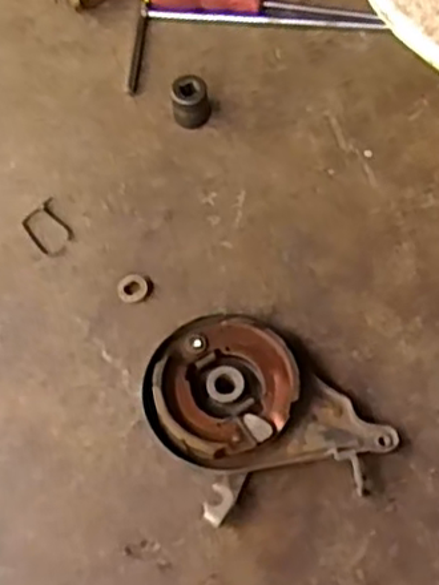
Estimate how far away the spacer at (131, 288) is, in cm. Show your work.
Endpoints: (116, 288), (150, 288)
Actual size ≈ 2.7 cm
Size in the image = 150 - 116 = 34 px
Focal length ≈ 790 px
Distance = focal length × actual size / size in the image = 790 × 2.7 / 34 = 62.7 cm
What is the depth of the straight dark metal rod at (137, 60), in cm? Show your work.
Endpoints: (144, 16), (130, 95)
Actual size ≈ 7.5 cm
Size in the image = √((144 - 130)² + (95 - 16)²) = 80 px
Distance = focal length × actual size / size in the image = 790 × 7.5 / 80 = 74.1 cm
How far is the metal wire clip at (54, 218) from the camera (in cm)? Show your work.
Endpoints: (34, 208), (63, 251)
Actual size ≈ 4.3 cm
Size in the image = √((63 - 34)² + (251 - 208)²) = 52 px
Distance = focal length × actual size / size in the image = 790 × 4.3 / 52 = 65.3 cm
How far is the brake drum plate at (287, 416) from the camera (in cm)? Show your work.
Endpoints: (169, 334), (363, 496)
Actual size ≈ 18.6 cm
Size in the image = √((363 - 169)² + (496 - 334)²) = 253 px
Distance = focal length × actual size / size in the image = 790 × 18.6 / 253 = 58.1 cm
